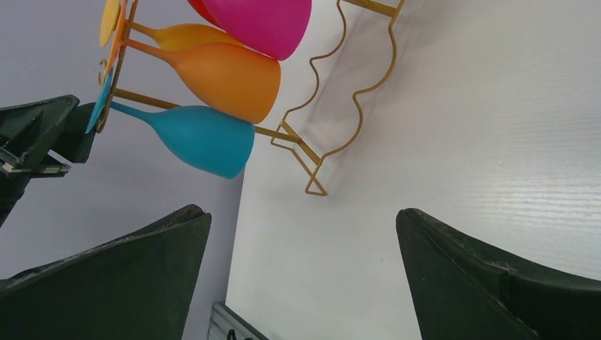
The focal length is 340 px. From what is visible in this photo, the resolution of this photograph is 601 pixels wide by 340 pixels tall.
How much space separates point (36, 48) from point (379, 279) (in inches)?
29.16

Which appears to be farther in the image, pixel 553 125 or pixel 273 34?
pixel 273 34

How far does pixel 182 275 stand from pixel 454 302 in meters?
0.090

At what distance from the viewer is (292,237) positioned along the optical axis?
61.9 centimetres

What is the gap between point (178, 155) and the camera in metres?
0.401

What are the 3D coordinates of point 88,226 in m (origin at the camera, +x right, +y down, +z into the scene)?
(-0.432, 0.115, 0.691)

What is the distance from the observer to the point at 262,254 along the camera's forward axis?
69.6 cm

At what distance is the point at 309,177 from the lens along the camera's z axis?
0.607m

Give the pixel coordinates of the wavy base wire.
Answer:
[354, 97]

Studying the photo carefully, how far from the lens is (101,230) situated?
704 mm

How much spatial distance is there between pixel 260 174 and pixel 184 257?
0.636 m

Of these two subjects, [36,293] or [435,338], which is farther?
[435,338]

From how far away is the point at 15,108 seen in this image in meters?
0.344

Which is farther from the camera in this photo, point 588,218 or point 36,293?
point 588,218

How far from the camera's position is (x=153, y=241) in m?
0.101

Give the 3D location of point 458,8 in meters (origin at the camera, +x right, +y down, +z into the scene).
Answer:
(0.196, -0.200, 0.412)

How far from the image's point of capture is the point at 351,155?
1.723 ft

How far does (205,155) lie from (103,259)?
1.058ft
